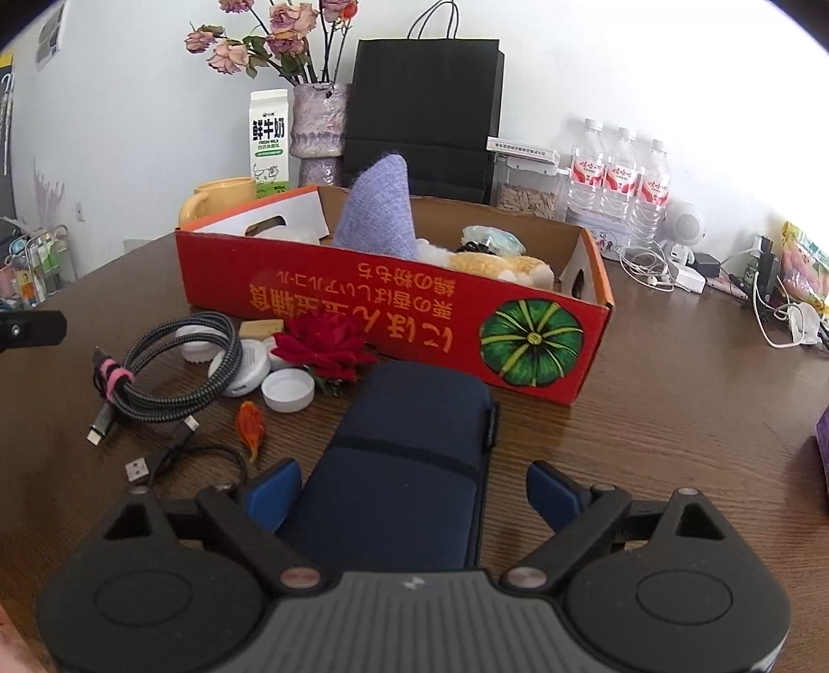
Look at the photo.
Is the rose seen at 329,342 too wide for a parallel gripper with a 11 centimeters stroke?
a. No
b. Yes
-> a
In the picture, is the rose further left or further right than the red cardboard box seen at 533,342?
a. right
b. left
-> b
